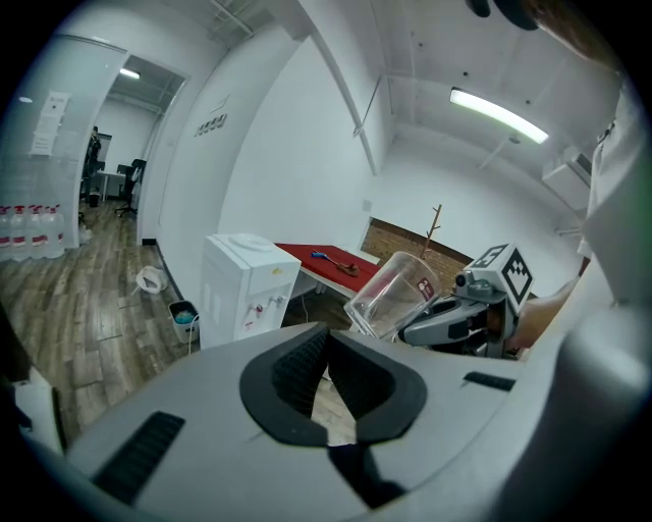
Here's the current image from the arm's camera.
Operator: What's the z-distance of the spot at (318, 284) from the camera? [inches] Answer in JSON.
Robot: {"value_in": 88.4}
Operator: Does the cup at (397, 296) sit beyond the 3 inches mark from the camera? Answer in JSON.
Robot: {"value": true}
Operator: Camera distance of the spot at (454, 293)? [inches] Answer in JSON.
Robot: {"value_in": 7.4}
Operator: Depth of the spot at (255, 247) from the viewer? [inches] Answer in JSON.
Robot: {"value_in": 20.2}
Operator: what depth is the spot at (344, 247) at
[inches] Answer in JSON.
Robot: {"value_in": 97.1}
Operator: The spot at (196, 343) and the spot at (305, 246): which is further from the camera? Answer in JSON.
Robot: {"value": "spot at (305, 246)"}
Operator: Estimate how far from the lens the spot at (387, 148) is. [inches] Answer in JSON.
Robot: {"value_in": 92.1}
